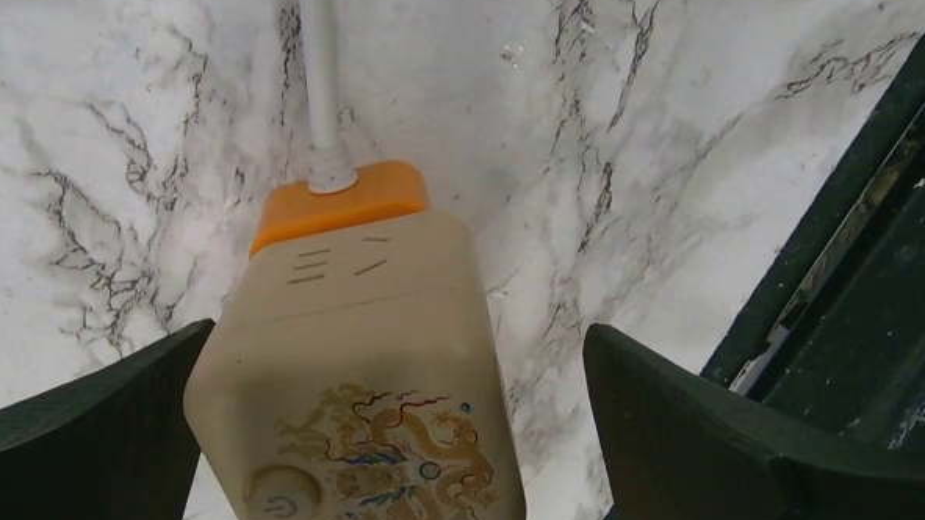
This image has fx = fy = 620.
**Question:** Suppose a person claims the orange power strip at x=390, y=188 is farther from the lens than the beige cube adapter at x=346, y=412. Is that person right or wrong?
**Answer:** right

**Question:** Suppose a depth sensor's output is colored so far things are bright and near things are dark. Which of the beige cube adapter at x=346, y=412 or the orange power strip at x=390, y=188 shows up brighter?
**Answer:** the orange power strip

